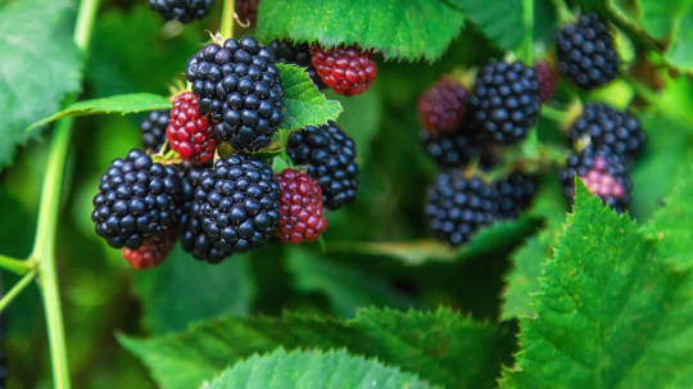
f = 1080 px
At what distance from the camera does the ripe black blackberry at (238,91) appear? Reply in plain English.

From where the picture was taken, the ripe black blackberry at (238,91) is about 23.6 cm away.

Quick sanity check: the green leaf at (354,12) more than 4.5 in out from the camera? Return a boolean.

true

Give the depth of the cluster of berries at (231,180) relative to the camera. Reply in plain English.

From the viewpoint of this photo, the cluster of berries at (231,180) is 24.0 cm away.

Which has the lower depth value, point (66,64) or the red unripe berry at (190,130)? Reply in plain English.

In this photo, of point (66,64) and the red unripe berry at (190,130), the one closer to the camera is the red unripe berry at (190,130).

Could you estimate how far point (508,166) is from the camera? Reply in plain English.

Point (508,166) has a depth from the camera of 30.7 cm.

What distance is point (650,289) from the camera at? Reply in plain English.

From the viewpoint of this photo, point (650,289) is 24.9 cm away.

